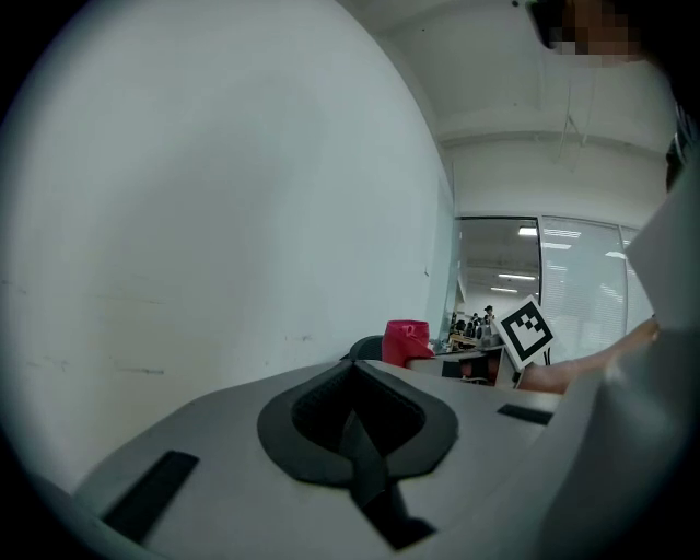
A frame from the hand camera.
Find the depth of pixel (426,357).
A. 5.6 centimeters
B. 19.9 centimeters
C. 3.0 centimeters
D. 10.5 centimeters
B
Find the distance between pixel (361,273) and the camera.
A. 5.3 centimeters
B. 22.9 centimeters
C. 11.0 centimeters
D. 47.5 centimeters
D
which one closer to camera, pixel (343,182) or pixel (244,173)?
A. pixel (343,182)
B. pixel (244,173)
B
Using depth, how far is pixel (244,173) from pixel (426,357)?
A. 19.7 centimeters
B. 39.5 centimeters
B
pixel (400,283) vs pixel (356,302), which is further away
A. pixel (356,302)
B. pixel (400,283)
B
